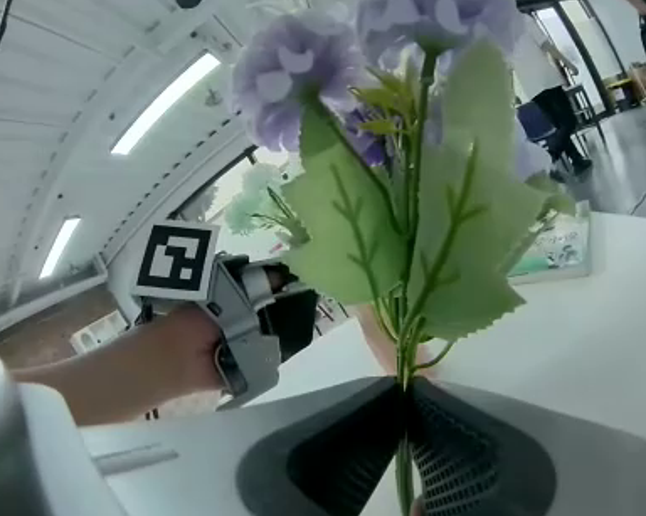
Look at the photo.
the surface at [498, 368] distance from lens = 20 cm
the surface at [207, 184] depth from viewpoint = 386 cm
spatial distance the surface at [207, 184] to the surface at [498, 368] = 431 cm
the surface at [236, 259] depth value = 23 cm
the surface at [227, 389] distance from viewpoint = 22 cm
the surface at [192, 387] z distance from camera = 22 cm
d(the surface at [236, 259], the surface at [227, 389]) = 12 cm
